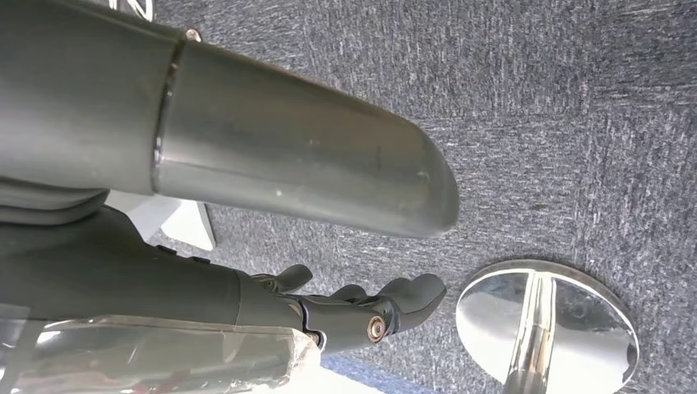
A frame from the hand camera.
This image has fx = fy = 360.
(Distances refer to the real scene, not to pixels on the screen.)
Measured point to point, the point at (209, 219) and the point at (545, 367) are 98.4 cm apart.
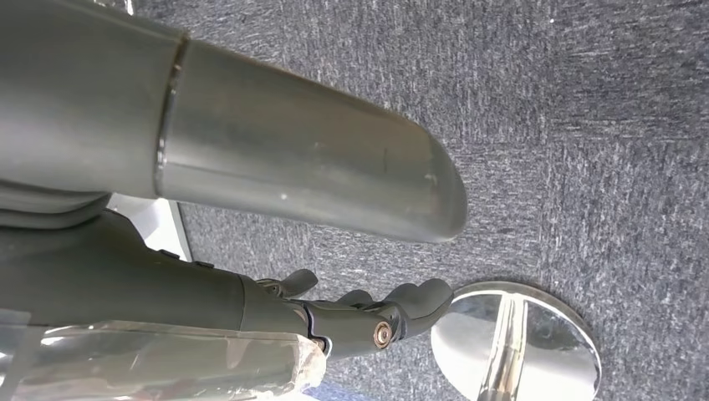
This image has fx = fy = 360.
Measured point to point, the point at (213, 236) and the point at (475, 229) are 75.8 cm apart.
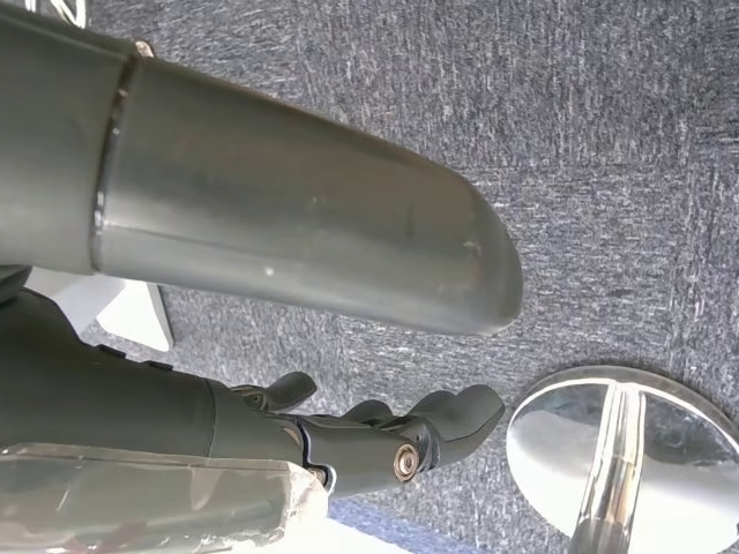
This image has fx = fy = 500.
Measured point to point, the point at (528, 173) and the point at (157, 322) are 86.8 cm apart.
